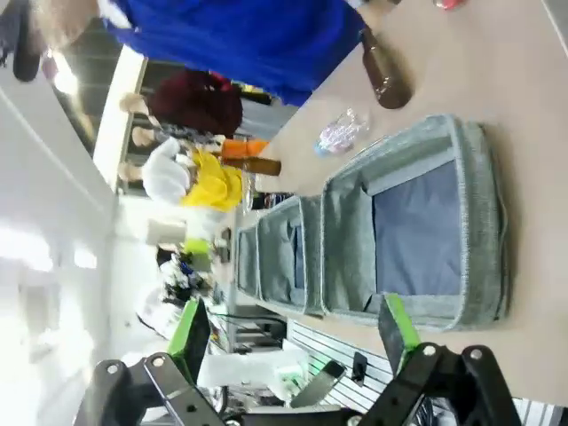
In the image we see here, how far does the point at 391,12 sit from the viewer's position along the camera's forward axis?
1.594 ft

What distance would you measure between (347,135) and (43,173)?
3.184m

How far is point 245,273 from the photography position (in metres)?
1.104

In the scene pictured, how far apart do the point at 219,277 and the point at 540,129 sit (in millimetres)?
2806

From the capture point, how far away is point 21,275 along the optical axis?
210.7 centimetres

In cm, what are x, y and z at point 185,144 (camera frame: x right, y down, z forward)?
(-85.7, -65.1, 264.5)

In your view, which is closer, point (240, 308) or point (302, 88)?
point (302, 88)

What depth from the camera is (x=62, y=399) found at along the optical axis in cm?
256.8

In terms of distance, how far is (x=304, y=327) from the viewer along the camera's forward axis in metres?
1.071

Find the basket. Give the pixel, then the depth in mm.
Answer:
(484, 204), 260 mm

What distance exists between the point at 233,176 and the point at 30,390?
110.59 inches

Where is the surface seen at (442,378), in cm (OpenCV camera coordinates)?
(5.3, 5.4, 9.0)

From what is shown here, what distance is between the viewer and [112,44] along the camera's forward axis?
4.529m

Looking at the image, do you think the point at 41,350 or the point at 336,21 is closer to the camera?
the point at 336,21

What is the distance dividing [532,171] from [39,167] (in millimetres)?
3423

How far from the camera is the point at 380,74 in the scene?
44.8cm

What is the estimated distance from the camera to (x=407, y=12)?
44.3cm

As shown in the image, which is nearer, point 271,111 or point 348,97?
point 348,97
